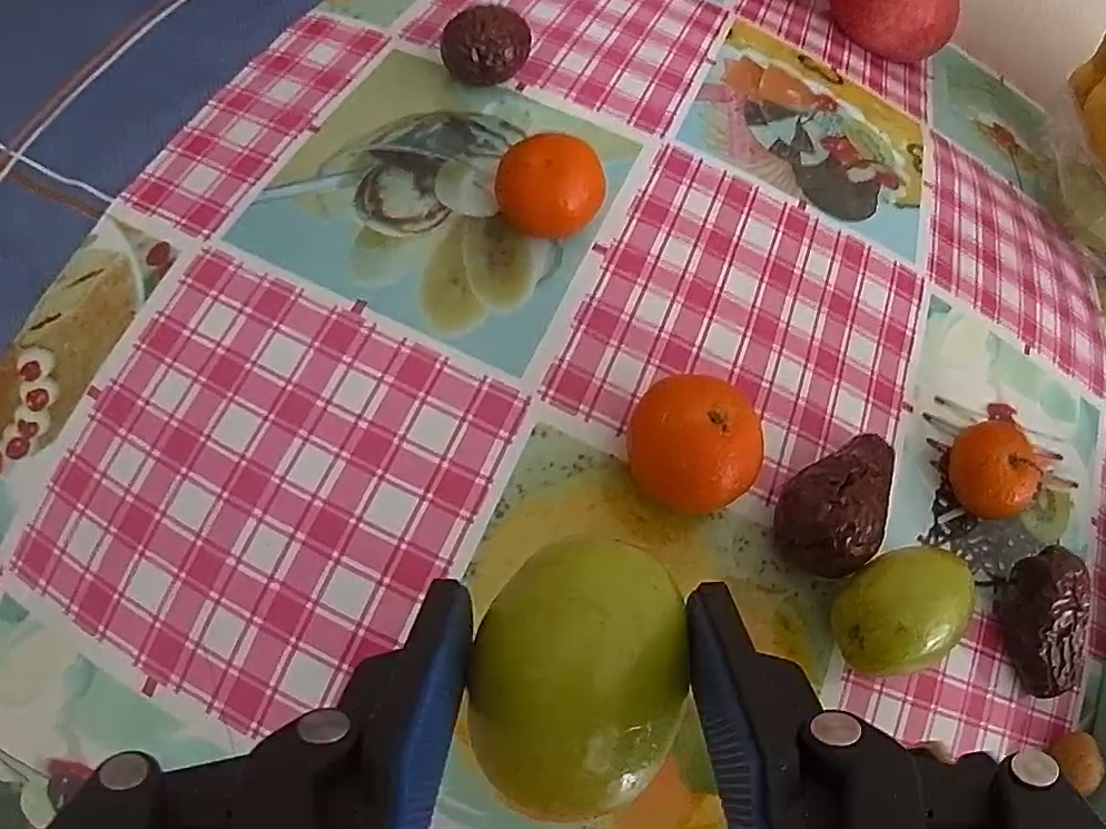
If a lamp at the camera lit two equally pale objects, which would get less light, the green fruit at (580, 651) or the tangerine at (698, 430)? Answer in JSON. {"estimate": "the tangerine"}
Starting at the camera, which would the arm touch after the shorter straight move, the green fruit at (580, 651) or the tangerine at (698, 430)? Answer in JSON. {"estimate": "the green fruit"}
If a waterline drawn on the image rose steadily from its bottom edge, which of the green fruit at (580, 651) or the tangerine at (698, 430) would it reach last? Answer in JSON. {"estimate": "the tangerine"}
